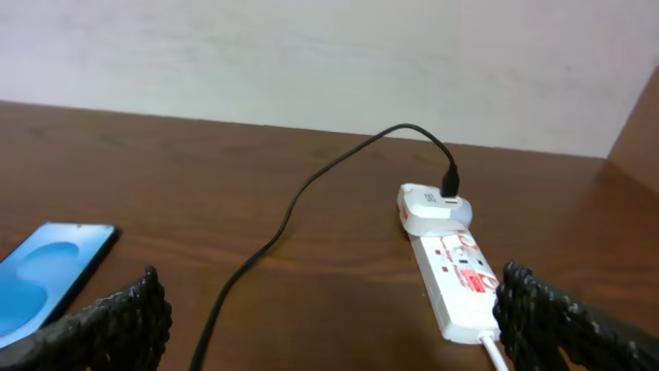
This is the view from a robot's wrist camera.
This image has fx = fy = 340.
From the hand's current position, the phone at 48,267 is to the left.
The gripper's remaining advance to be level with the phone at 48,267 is 15.9 centimeters.
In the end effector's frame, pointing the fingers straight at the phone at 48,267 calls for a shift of 24.3 centimeters left and 11.5 centimeters down.
